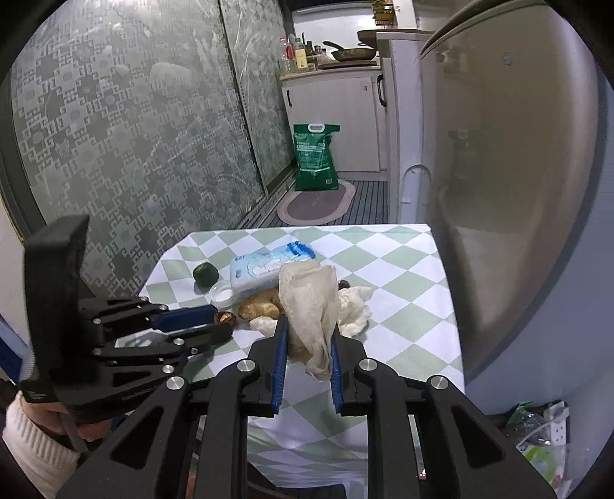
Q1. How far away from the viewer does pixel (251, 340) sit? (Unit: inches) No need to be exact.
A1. about 7 inches

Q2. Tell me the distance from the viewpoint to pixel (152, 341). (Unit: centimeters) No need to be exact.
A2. about 18 centimeters

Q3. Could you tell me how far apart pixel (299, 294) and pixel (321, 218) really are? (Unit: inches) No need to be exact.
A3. about 41 inches

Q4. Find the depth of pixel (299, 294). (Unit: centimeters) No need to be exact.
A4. about 12 centimeters

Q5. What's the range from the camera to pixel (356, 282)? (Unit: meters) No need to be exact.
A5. about 0.20 meters

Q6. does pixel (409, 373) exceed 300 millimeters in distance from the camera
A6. no

